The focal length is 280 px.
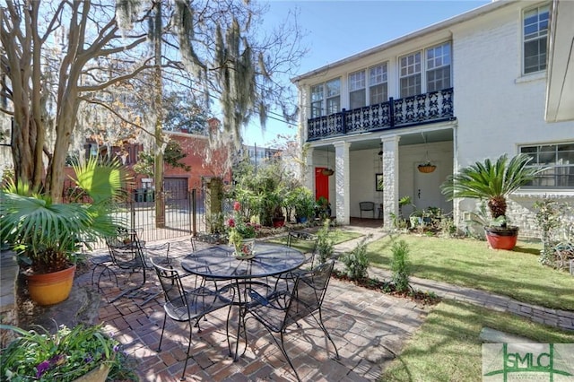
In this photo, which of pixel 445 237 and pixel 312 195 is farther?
pixel 312 195

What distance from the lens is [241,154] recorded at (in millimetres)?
14109

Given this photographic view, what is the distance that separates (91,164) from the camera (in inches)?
176

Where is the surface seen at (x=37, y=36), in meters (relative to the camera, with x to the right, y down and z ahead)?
(-4.38, -2.71, 4.89)

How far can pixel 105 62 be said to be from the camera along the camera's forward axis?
788 centimetres

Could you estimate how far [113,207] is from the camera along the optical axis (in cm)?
398

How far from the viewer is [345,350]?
2752 mm

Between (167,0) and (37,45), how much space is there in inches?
97.6

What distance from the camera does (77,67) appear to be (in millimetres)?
5359

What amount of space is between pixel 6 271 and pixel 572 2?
4823 millimetres

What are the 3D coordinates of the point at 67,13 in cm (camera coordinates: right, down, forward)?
(-514, -415, 654)

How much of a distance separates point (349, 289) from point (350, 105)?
27.4 ft

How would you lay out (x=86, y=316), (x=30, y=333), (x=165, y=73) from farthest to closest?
(x=165, y=73) → (x=86, y=316) → (x=30, y=333)

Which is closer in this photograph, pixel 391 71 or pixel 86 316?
pixel 86 316

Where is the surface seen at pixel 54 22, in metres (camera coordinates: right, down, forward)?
(-5.04, -3.64, 6.03)

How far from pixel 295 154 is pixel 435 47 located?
6636 millimetres

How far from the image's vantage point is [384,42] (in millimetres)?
9086

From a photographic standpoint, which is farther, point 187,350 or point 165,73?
point 165,73

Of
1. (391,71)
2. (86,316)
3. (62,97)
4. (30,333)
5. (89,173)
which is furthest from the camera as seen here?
(391,71)

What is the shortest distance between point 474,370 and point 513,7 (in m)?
8.93

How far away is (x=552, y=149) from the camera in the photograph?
7.12m

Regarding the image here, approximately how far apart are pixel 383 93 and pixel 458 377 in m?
9.54

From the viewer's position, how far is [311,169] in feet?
38.7
